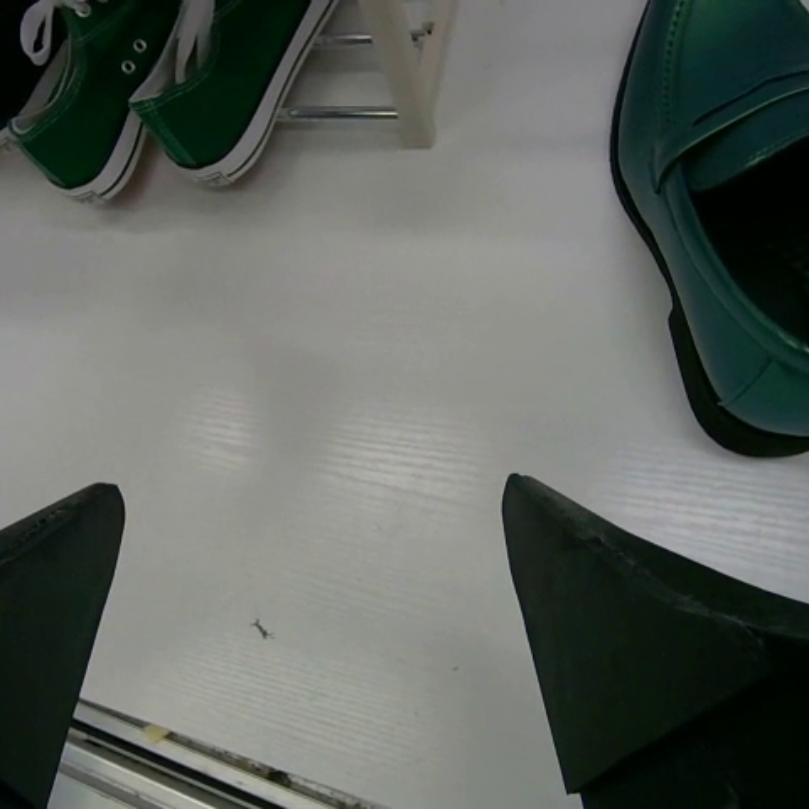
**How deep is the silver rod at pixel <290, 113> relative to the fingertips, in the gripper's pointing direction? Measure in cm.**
37.5

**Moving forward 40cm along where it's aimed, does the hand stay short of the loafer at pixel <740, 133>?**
Nope

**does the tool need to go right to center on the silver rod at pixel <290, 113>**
Nope

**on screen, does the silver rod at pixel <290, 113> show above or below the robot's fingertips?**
Above

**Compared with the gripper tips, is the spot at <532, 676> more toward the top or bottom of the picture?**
Bottom

